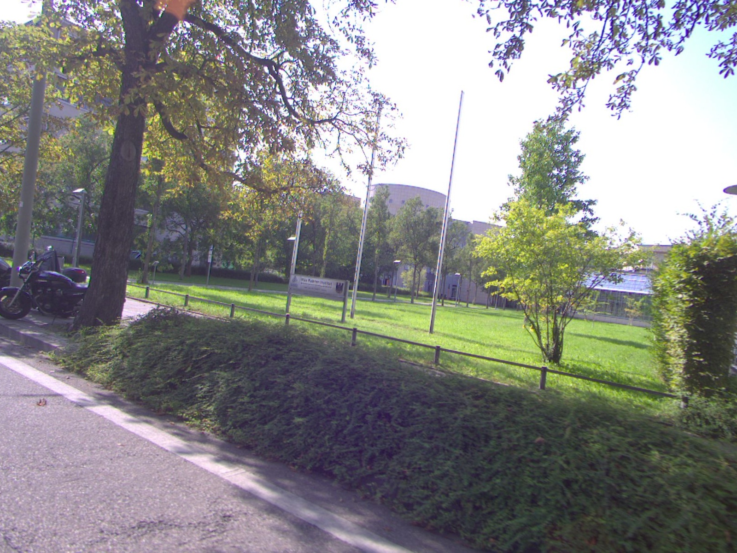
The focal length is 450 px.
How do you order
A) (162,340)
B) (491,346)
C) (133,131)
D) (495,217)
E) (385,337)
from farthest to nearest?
1. (491,346)
2. (385,337)
3. (495,217)
4. (133,131)
5. (162,340)

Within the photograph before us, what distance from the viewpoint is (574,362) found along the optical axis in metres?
11.4

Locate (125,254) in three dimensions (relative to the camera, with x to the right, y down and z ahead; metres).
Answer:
(-4.38, -0.38, 8.38)

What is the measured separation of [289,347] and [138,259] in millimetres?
35543

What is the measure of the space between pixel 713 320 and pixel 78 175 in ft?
91.3

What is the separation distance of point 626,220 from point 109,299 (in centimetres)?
1057

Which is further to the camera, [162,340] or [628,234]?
[628,234]

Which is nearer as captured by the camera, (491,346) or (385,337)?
(385,337)

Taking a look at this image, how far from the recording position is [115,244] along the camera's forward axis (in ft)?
26.8

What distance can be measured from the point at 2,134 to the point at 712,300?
53.7ft

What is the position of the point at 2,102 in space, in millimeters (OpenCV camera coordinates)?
(-9619, -4377, 12375)

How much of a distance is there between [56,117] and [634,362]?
17.6m

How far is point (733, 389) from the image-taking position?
8058 millimetres

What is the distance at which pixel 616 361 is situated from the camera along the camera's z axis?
12.7m

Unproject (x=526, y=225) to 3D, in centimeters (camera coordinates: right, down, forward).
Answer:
(371, -114, 1055)

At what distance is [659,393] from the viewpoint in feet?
27.3

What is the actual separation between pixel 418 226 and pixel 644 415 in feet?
112

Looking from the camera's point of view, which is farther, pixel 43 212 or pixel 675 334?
pixel 43 212

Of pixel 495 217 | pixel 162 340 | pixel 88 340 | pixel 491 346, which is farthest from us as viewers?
pixel 491 346

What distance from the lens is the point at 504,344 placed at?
1469cm

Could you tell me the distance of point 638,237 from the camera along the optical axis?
9.75 metres

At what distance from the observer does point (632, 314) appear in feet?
150

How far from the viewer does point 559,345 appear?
10.7 meters
